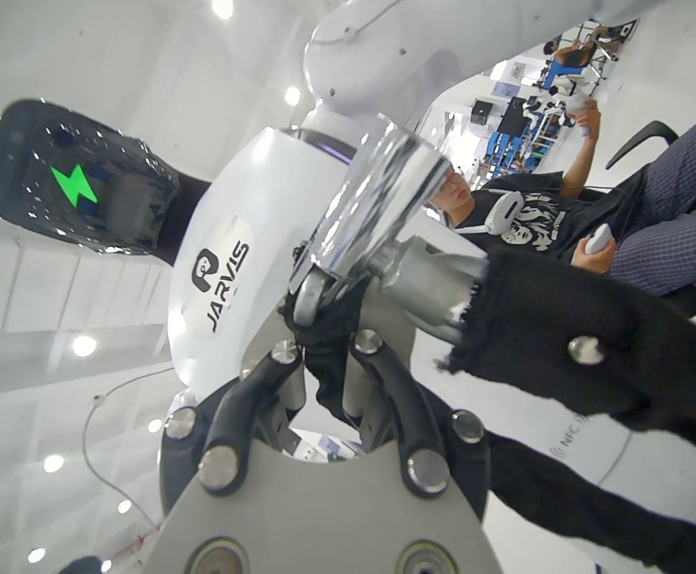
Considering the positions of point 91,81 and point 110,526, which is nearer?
point 91,81

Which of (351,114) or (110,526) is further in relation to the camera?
(110,526)

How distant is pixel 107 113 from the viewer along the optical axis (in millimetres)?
2464

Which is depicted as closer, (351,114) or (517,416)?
(517,416)

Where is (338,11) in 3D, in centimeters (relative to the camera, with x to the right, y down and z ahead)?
(-0.9, -26.9, 25.1)

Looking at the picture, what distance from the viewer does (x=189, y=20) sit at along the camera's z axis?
8.491 feet

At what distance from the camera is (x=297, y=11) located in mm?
3292

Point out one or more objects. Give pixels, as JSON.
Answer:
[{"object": "lock", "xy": [373, 198]}]

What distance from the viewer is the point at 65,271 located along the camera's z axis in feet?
8.48

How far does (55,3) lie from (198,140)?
168.7cm

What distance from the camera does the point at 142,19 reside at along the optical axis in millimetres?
2305

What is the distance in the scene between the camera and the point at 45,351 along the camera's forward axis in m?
2.87

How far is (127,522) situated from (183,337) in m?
7.22

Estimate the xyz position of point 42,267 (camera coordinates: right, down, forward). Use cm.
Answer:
(-300.2, -18.3, 241.1)

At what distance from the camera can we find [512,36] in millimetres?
241

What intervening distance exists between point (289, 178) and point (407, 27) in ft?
0.61

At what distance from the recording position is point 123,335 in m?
3.57

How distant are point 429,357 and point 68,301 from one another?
402.3 centimetres
